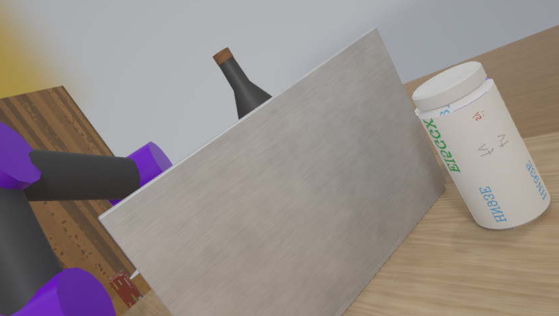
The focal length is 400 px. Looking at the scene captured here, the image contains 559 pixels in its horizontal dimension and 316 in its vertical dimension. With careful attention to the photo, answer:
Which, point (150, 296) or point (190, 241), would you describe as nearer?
point (190, 241)

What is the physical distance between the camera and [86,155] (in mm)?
676

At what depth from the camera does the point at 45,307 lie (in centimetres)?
46.3

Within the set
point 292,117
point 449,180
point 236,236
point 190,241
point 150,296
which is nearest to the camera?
point 190,241

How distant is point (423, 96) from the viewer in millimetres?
341

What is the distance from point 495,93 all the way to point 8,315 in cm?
57.4

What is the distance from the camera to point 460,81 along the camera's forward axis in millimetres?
322

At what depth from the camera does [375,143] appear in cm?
42.0

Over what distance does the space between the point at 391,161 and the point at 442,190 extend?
0.309 feet

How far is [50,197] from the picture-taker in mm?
616

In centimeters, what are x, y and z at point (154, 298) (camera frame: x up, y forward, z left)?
(-25.7, 72.6, 22.6)

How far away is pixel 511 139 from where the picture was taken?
33.4 cm

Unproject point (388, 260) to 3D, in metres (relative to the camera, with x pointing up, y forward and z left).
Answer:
(-0.109, 0.424, -0.116)

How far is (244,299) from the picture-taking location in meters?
0.33

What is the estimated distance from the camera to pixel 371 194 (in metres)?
0.41

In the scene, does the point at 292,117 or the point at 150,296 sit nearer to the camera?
the point at 292,117

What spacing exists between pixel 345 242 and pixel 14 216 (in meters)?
0.42

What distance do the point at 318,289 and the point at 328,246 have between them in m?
0.04

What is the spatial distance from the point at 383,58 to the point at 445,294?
0.803 ft

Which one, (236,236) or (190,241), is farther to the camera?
(236,236)

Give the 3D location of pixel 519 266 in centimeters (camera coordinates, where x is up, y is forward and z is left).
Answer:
(-8.6, 31.7, -19.1)

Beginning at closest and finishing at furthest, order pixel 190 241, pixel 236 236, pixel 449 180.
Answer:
pixel 190 241, pixel 236 236, pixel 449 180

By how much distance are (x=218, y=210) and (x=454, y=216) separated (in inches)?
10.26
